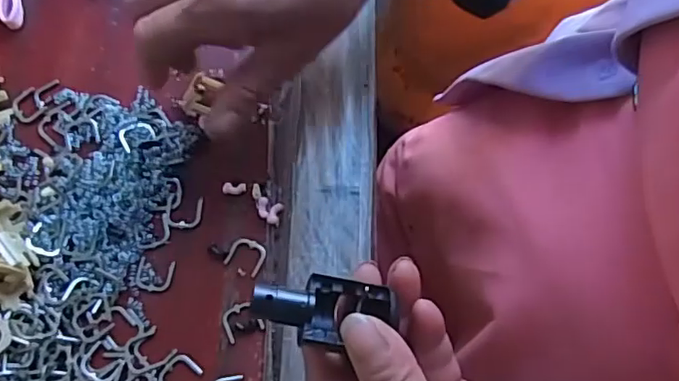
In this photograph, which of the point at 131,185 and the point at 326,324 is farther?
the point at 131,185

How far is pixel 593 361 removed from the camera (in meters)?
0.261

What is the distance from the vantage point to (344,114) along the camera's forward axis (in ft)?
1.001

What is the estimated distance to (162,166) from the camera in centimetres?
31.1

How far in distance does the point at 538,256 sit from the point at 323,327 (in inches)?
5.04

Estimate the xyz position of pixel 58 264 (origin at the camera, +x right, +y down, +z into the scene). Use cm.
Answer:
(-14.4, 3.8, 29.4)

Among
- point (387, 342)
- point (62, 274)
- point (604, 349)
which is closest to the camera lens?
point (387, 342)

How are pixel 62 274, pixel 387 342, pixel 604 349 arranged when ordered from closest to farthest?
pixel 387 342 < pixel 604 349 < pixel 62 274

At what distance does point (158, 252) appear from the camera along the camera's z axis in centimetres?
29.9

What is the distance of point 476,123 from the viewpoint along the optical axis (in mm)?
358

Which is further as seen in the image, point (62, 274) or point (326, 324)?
point (62, 274)

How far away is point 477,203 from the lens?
0.321 metres

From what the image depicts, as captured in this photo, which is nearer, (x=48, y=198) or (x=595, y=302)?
(x=595, y=302)

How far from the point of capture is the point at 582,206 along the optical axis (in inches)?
10.69

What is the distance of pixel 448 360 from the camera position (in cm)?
22.4

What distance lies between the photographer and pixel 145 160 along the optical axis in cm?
31.0

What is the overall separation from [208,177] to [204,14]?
99mm

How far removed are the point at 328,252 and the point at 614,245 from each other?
5.17 inches

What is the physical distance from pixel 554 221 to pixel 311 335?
5.64 inches

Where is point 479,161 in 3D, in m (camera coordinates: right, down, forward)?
(0.081, -0.017, 0.332)

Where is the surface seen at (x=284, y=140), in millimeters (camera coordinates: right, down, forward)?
(-31, -28, 323)

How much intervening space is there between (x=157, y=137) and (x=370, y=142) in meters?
0.119

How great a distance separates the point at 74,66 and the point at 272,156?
5.17 inches
